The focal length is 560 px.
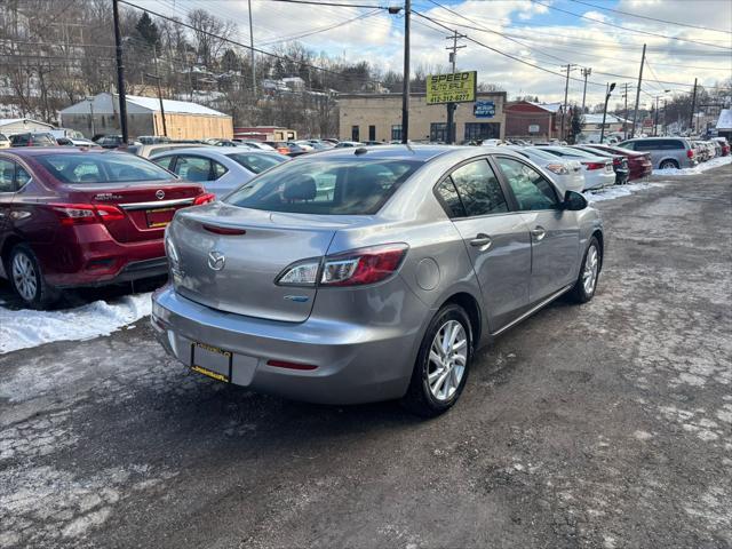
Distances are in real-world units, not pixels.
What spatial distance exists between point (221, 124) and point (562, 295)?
228 feet

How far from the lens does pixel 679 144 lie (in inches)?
1069

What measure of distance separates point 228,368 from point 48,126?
69.3 meters

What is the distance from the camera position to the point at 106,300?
5.79 meters

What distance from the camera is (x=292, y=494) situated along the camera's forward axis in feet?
8.80

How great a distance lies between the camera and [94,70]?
67.9m

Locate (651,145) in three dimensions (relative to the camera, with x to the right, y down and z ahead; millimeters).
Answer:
(14192, -6399, 27656)

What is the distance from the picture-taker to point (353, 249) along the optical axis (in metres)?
2.77

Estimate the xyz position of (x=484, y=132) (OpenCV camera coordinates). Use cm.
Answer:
(1362, -1638, 6397)

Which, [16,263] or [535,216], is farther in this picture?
[16,263]

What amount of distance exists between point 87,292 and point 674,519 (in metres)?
5.63

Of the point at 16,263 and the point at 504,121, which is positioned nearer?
the point at 16,263

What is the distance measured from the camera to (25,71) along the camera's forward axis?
70750 millimetres

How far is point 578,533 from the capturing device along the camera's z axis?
94.9 inches

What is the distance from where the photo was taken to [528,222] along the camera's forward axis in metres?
4.23

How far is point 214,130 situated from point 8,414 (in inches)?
2735

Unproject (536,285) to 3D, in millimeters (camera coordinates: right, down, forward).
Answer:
(1357, 86, 4414)

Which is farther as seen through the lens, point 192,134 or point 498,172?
point 192,134

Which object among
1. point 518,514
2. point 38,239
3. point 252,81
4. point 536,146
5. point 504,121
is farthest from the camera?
point 252,81

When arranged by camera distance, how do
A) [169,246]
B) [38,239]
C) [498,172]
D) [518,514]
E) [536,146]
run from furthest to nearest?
1. [536,146]
2. [38,239]
3. [498,172]
4. [169,246]
5. [518,514]

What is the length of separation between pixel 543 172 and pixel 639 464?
2732 mm

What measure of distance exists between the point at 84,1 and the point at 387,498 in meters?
50.6

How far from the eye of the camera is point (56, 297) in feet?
17.2
